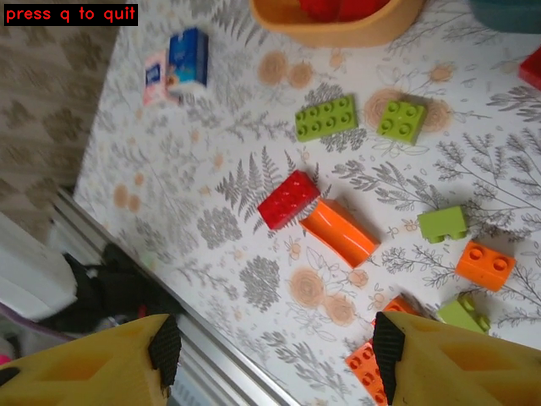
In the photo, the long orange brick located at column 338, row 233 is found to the right of the gripper.
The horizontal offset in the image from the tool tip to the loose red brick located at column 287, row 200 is 16 mm right.
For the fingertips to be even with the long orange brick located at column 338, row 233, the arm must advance 197 mm.
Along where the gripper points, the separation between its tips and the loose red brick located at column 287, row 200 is 241 mm.
